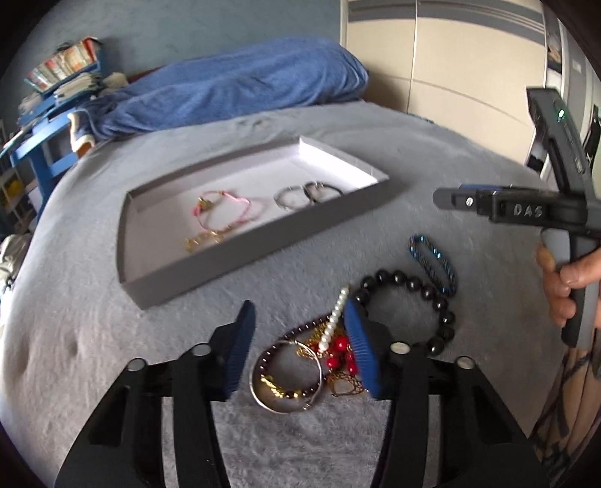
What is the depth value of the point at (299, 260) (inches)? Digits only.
8.0

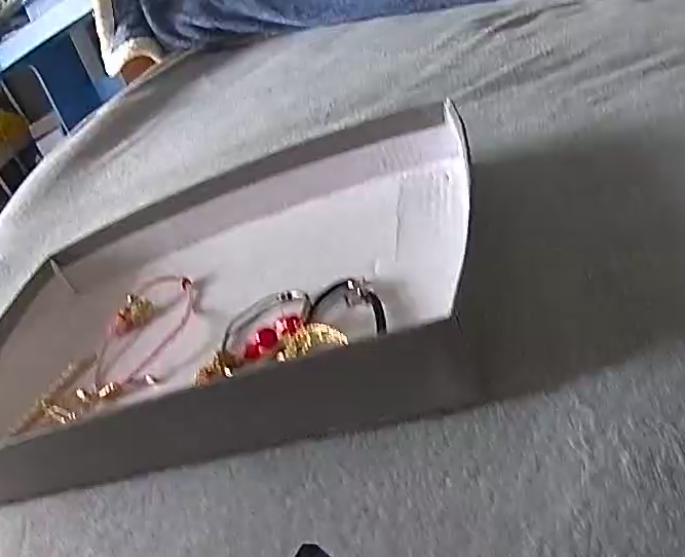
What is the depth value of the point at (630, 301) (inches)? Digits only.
8.0

